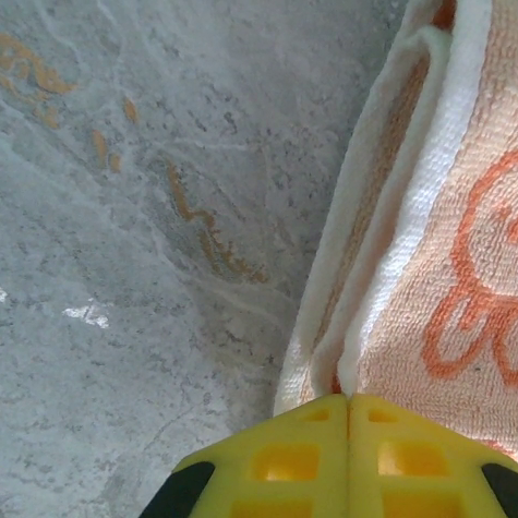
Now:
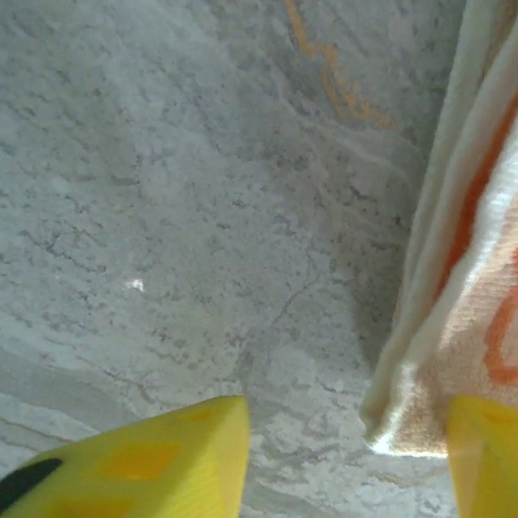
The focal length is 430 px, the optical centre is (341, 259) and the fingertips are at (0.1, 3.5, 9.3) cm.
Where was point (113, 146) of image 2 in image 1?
out of view
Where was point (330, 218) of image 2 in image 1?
[205, 357]
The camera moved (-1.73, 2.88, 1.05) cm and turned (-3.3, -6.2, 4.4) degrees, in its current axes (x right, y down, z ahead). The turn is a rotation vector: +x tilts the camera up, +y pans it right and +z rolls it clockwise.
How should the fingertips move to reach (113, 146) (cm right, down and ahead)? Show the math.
Match in image 1: out of view, so can't triangulate
Depth by eye ≈ 8.4 cm
Right of the camera = (x - centre x) * depth / focal length = (113 - 341) * 8.4 / 430 = -4.5 cm
Down from the camera = (y - centre y) * depth / focal length = (146 - 259) * 8.4 / 430 = -2.2 cm
Offset = (right, down, depth) - fingertips = (-4.5, -2.2, 8.4) - (0.1, 3.5, 9.3) = (-4.6, -5.7, -0.9) cm
Is that point where the fingertips would close? no
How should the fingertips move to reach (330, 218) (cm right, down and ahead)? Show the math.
Match in image 1: (205, 357)
Lens distortion: small
Corrected for the turn = (205, 357) rotated by (3.3, 6.2, -4.4) degrees = (263, 337)
Parallax in y = 337 - 218 = 119 px
Pixels from centre = 337 - 259 = 78 px
Depth = (focal length * move down - pixels from centre * move ahead) / parallax = (430 * 2.88 - 78 * 1.05) / 119 = (1238.4 - 81.9) / 119 = 1156.5 / 119 = 9.7 cm
Right of the camera = (x - centre x) * depth / focal length = (330 - 341) * 9.7 / 430 = -0.2 cm
Down from the camera = (y - centre y) * depth / focal length = (218 - 259) * 9.7 / 430 = -0.9 cm
Offset = (right, down, depth) - fingertips = (-0.2, -0.9, 9.7) - (0.1, 3.5, 9.3) = (-0.3, -4.4, 0.4) cm
Is that point where the fingertips would close? no
